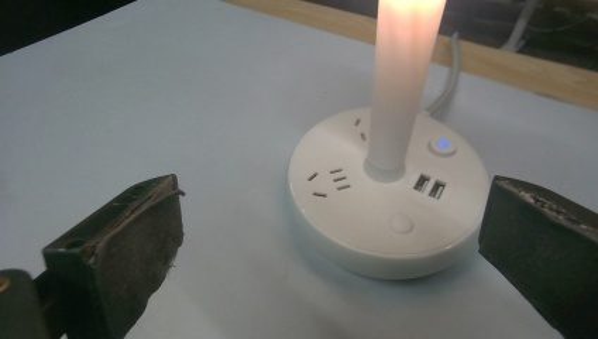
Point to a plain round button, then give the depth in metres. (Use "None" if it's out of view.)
(401,225), 0.158 meters
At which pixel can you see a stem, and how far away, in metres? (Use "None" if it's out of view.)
(398,78), 0.128 meters
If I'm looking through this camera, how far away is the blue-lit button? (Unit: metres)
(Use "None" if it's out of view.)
0.188 meters
